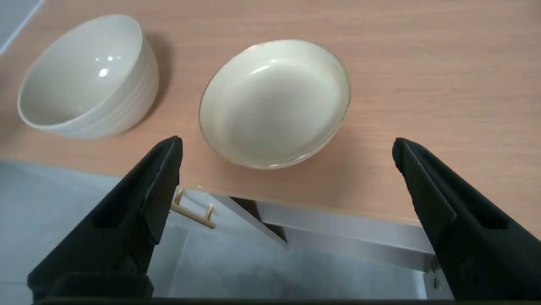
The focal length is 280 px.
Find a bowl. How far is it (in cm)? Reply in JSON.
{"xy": [275, 100], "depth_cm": 26.6}
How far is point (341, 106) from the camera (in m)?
0.239
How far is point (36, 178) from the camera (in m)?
0.563
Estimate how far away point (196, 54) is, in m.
0.329
